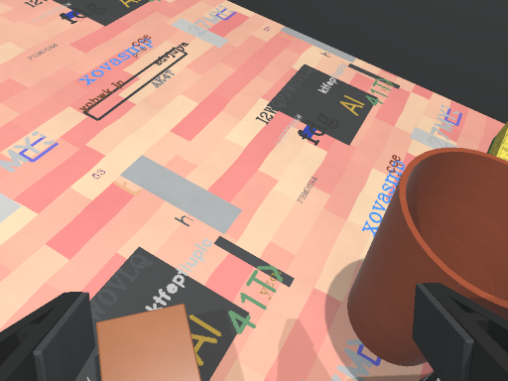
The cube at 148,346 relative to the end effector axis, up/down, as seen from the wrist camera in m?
0.060 m down in the wrist view.
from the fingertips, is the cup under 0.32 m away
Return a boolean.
true
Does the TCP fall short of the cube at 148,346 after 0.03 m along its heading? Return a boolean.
true
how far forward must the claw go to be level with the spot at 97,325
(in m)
Roughly 0.084 m ahead of the tips.
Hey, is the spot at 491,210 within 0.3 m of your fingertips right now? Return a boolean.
true
